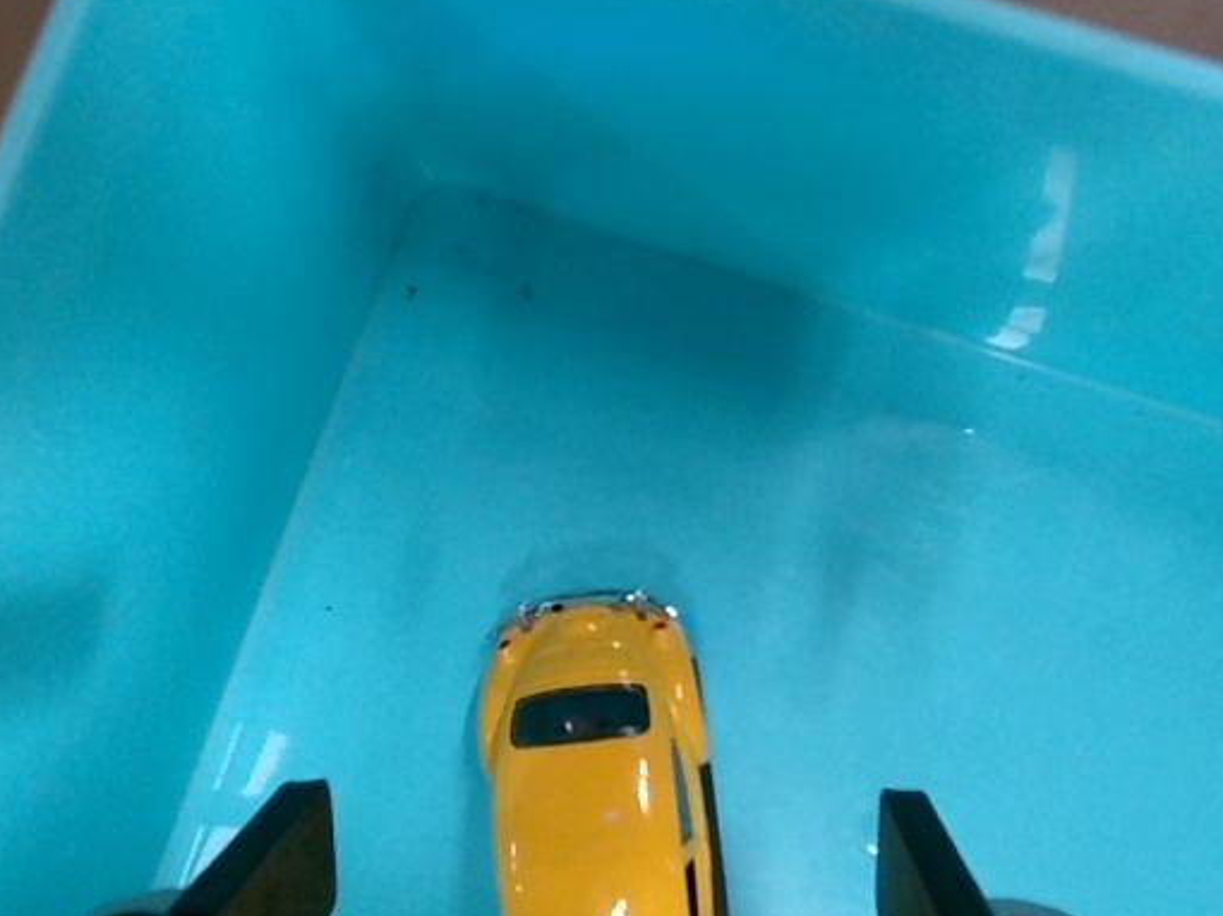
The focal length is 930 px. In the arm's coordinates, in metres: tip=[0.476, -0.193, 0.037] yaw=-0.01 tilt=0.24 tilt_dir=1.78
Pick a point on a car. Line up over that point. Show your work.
Car: at (605, 838)
Spot straight below the gripper: (615, 804)
Offset right in the image ~ -0.002 m
Offset up in the image ~ -0.006 m
Image right, in the arm's axes = (cos(yaw), sin(yaw)) = (cos(-0.01), sin(-0.01)) = (1.000, -0.010)
Image up, in the arm's axes = (-sin(yaw), cos(yaw)) = (0.010, 1.000)
Move = offset right * image right + offset up * image up = -0.002 * (1.000, -0.010) + (-0.006) * (0.010, 1.000) = (-0.002, -0.006) m
New position = tip + move = (0.476, -0.193) + (-0.002, -0.006) = (0.474, -0.199) m
Distance to move = sqrt((-0.002)**2 + (-0.006)**2) = 0.006 m
Lined up before moving (within 0.02 m)? 0.006 < 0.02, so yes
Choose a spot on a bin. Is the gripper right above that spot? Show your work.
Bin: at (910, 157)
Spot straight below the gripper: (615, 804)
Offset right in the image ~ 0.054 m
Offset up in the image ~ 0.114 m
Image right, in the arm's axes = (cos(yaw), sin(yaw)) = (cos(-0.01), sin(-0.01)) = (1.000, -0.010)
Image up, in the arm's axes = (-sin(yaw), cos(yaw)) = (0.010, 1.000)
Move = offset right * image right + offset up * image up = 0.054 * (1.000, -0.010) + 0.114 * (0.010, 1.000) = (0.055, 0.113) m
New position = tip + move = (0.476, -0.193) + (0.055, 0.113) = (0.531, -0.080) m
Distance to move = sqrt(0.055**2 + 0.113**2) = 0.126 m
Lined up (within 0.02 m)? 0.126 >= 0.02, so no
